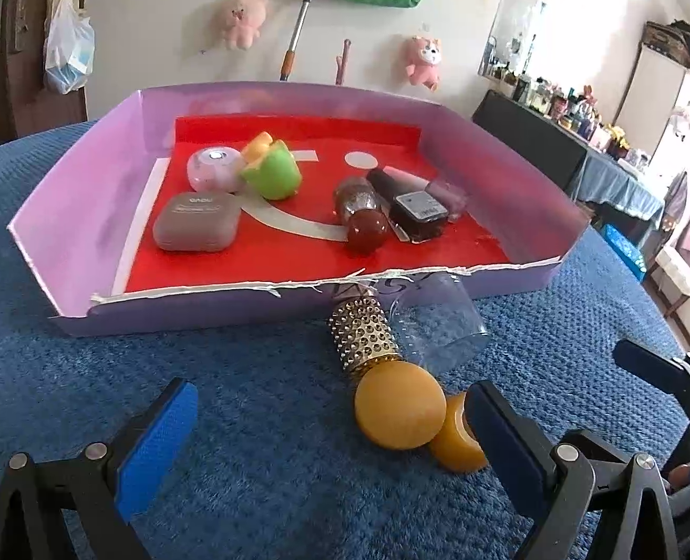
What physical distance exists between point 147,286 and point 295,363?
0.088 meters

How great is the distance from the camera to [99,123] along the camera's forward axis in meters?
0.144

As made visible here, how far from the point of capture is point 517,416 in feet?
0.266

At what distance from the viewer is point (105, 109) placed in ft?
3.127

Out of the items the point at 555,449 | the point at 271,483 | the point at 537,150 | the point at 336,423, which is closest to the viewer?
the point at 555,449

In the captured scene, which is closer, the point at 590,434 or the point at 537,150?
the point at 590,434

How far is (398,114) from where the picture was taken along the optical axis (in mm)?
313

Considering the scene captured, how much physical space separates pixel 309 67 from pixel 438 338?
131.4 cm

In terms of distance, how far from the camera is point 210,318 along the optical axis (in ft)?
0.424

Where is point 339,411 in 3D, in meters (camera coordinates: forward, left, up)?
(0.127, 0.002, -0.055)

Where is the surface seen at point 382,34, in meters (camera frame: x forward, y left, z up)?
(1.056, -0.169, 1.016)

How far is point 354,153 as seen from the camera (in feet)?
1.013

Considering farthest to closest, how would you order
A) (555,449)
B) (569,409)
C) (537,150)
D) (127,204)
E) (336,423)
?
1. (537,150)
2. (127,204)
3. (569,409)
4. (336,423)
5. (555,449)

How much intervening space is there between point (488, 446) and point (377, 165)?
0.271 m

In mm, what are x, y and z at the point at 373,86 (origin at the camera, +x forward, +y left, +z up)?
(1216, -130, 834)

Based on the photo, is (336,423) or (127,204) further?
(127,204)

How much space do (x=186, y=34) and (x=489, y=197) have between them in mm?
1282

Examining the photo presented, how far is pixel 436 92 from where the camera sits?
129.2 cm

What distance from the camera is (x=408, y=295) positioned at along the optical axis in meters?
0.151

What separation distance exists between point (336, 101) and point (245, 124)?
91mm

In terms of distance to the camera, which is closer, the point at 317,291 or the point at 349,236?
the point at 317,291

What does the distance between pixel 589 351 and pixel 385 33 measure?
137.9 cm

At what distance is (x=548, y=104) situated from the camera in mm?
1231
